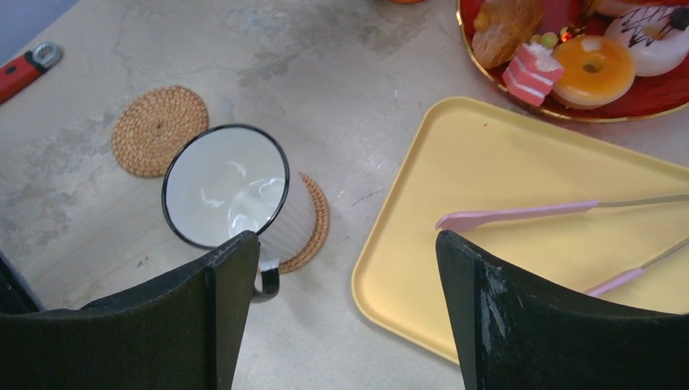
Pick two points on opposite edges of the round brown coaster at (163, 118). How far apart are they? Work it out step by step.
Actual size ≈ 10.7 cm
Edges: (122, 165), (192, 91)
Apparent size = √((192 − 122)² + (165 − 91)²) = 102 px
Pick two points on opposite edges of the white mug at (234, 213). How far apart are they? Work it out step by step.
Actual size ≈ 7.9 cm
Edges: (205, 249), (285, 154)
Apparent size = √((285 − 205)² + (249 − 154)²) = 124 px
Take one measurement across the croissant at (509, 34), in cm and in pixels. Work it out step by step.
Actual size ≈ 5.4 cm
Edges: (474, 34), (533, 34)
Apparent size = 533 − 474 = 59 px
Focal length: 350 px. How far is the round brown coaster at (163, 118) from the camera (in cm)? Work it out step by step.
Distance = focal length × actual size / apparent size = 350 × 10.7 / 102 = 36.7 cm
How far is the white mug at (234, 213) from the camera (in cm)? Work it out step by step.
Distance = focal length × actual size / apparent size = 350 × 7.9 / 124 = 22.3 cm
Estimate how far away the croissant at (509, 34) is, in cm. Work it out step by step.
Distance = focal length × actual size / apparent size = 350 × 5.4 / 59 = 32.0 cm
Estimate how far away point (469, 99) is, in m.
0.33
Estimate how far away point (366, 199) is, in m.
0.33
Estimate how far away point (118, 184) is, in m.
0.36
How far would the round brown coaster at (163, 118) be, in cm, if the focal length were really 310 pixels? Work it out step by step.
Distance = focal length × actual size / apparent size = 310 × 10.7 / 102 = 32.5 cm
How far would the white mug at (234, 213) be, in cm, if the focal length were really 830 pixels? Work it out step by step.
Distance = focal length × actual size / apparent size = 830 × 7.9 / 124 = 52.9 cm
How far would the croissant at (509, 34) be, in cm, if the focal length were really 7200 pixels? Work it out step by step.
Distance = focal length × actual size / apparent size = 7200 × 5.4 / 59 = 659.0 cm
